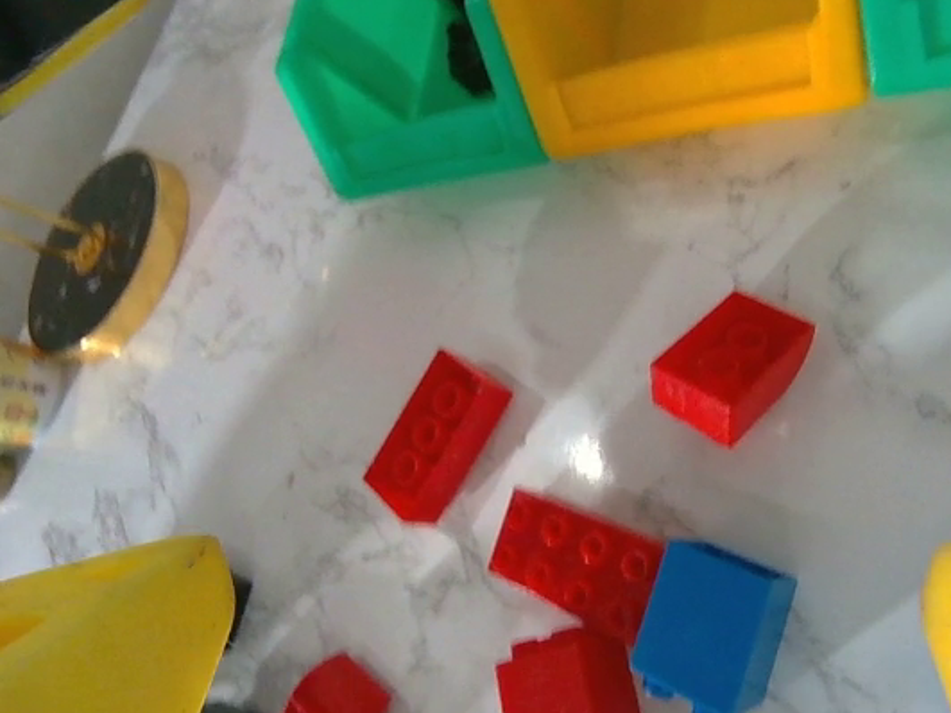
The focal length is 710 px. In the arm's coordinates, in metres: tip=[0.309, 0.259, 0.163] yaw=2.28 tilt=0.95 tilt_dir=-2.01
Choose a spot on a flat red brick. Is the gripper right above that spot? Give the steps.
Flat red brick: pixel (577, 552)
Spot straight below the gripper: (825, 597)
Offset right in the picture ≈ -0.073 m
Offset up in the picture ≈ 0.014 m
Picture right, in the arm's axes = (cos(yaw), sin(yaw)) = (cos(2.28), sin(2.28)) = (-0.651, 0.759)
Picture up, in the arm's axes = (-sin(yaw), cos(yaw)) = (-0.759, -0.651)
Move = offset right · picture right + offset up · picture up = -0.073 · (-0.651, 0.759) + 0.014 · (-0.759, -0.651) = (0.037, -0.065) m
New position = tip + move = (0.309, 0.259) + (0.037, -0.065) = (0.346, 0.194) m
Length of the move = √(0.037² + (-0.065)²) = 0.075 m
Lined up (within 0.02 m)? 0.075 ≥ 0.02, so no
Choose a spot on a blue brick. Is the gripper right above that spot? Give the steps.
Blue brick: pixel (711, 627)
Spot straight below the gripper: (825, 597)
Offset right in the picture ≈ -0.026 m
Offset up in the picture ≈ -0.008 m
Picture right, in the arm's axes = (cos(yaw), sin(yaw)) = (cos(2.28), sin(2.28)) = (-0.651, 0.759)
Picture up, in the arm's axes = (-sin(yaw), cos(yaw)) = (-0.759, -0.651)
Move = offset right · picture right + offset up · picture up = -0.026 · (-0.651, 0.759) + (-0.008) · (-0.759, -0.651) = (0.023, -0.015) m
New position = tip + move = (0.309, 0.259) + (0.023, -0.015) = (0.332, 0.244) m
Length of the move = √(0.023² + (-0.015)²) = 0.027 m
Lined up (within 0.02 m)? 0.027 ≥ 0.02, so no
